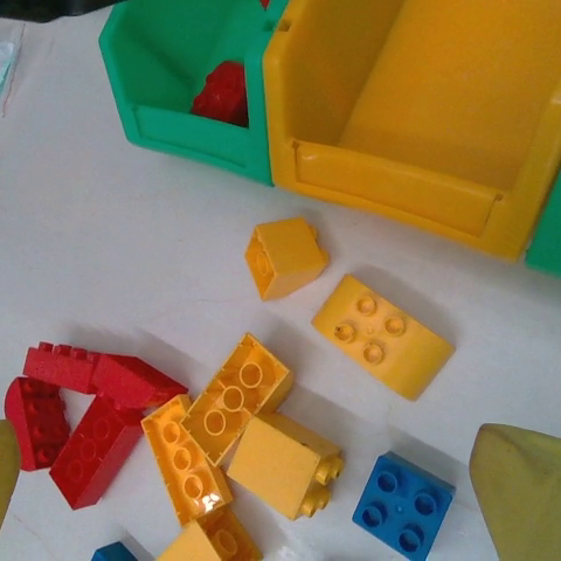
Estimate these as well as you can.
How far forward along the tool axis does the yellow brick sit relative to the gripper's fingertips in inches? A rough figure will do.
Answer:
Estimated 4 inches.
Before approaching the orange bin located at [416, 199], how far must I move horizontally and vertically to be lined up in inches? A rough figure will do.
Answer:
That's 3 inches to the right and 1 inch up.
Suppose you drive the end effector forward by 10 inches. Would you still come up short of the orange bin? Answer yes or no.
Answer:
No
